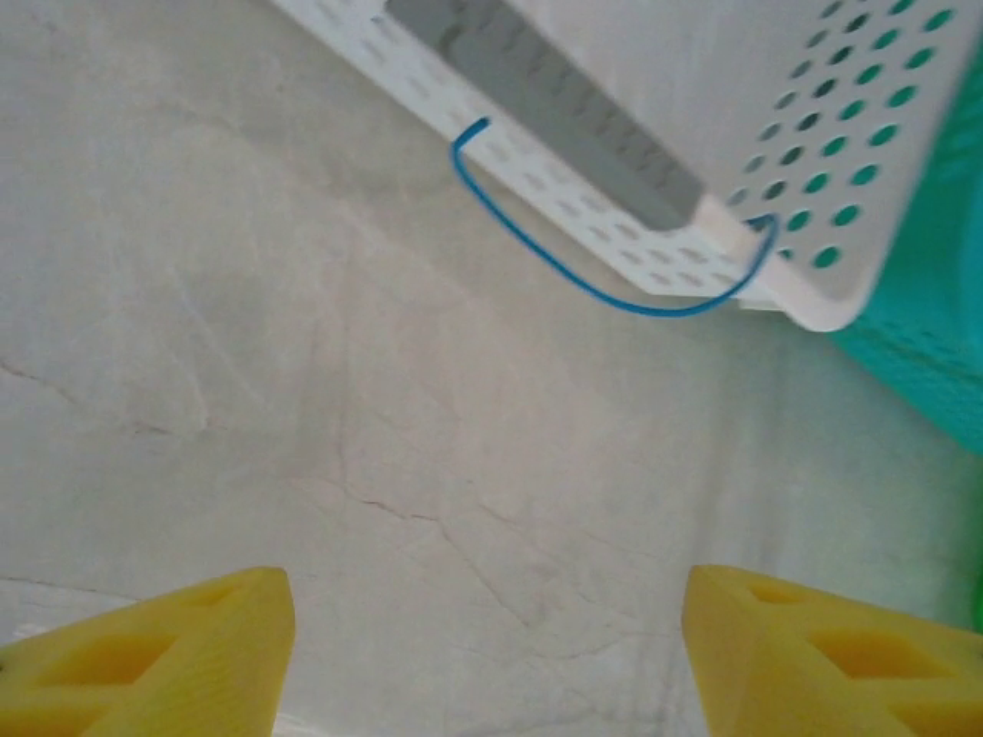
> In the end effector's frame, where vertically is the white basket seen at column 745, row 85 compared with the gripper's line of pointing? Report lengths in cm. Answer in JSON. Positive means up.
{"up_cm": 7.0}
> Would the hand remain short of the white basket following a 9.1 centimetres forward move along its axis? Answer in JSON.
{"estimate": true}
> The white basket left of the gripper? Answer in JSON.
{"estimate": false}
